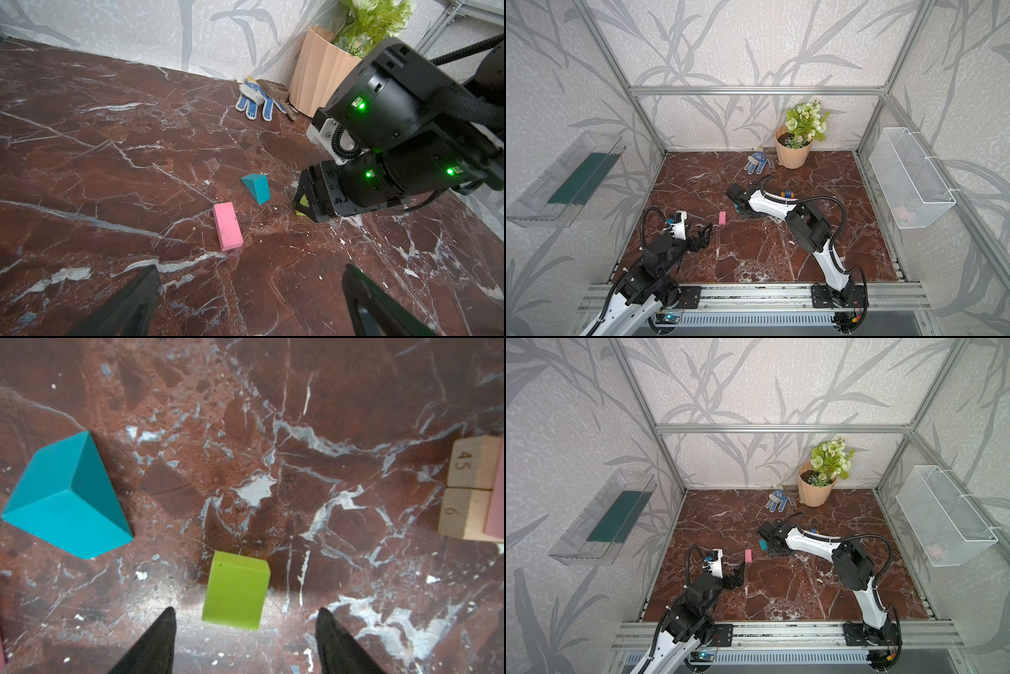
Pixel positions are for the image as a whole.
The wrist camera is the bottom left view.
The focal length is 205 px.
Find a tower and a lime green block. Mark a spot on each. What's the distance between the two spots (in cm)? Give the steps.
Tower: at (469, 487), depth: about 10.7 cm
Lime green block: at (235, 590), depth: about 10.2 cm
Offset across the image: about 13.2 cm
Depth offset = 10.7 - 10.2 = 0.5 cm
Total distance = sqrt(offset across the image^2 + depth offset^2) = sqrt(13.2^2 + 0.5^2) = 13.2 cm
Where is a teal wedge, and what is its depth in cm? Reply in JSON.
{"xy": [64, 500], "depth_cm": 8.3}
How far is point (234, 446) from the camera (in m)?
0.11
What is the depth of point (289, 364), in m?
0.11
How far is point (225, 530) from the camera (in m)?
0.12
